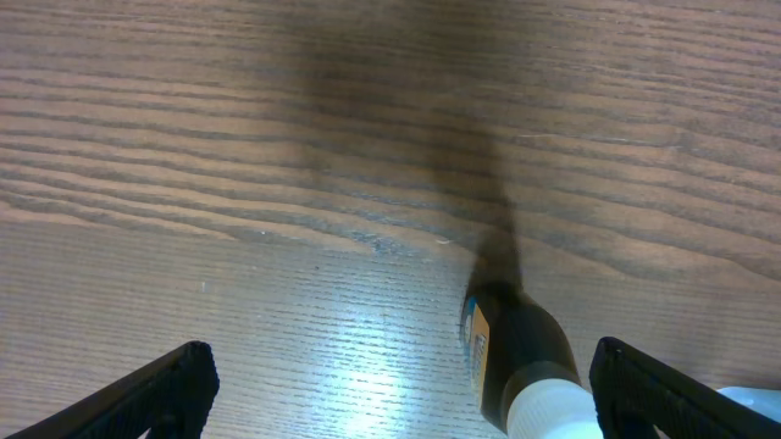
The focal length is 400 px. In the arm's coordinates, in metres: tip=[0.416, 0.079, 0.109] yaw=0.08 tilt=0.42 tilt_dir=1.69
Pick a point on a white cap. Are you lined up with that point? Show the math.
White cap: pixel (552, 414)
Going straight down, the gripper lands at: (395, 273)
Gap right in the image: about 0.044 m
Gap up in the image: about -0.018 m
Image right, in the arm's axes = (cos(yaw), sin(yaw)) = (cos(0.08), sin(0.08)) = (0.997, 0.080)
Image up, in the arm's axes = (-sin(yaw), cos(yaw)) = (-0.080, 0.997)
Move = gap right * image right + gap up * image up = 0.044 * (0.997, 0.080) + (-0.018) * (-0.080, 0.997) = (0.045, -0.014) m
Target = tip + move = (0.416, 0.079) + (0.045, -0.014) = (0.461, 0.065) m
Distance to move = sqrt(0.045^2 + (-0.014)^2) = 0.047 m
Lined up (within 0.02 m)? 0.047 >= 0.02, so no
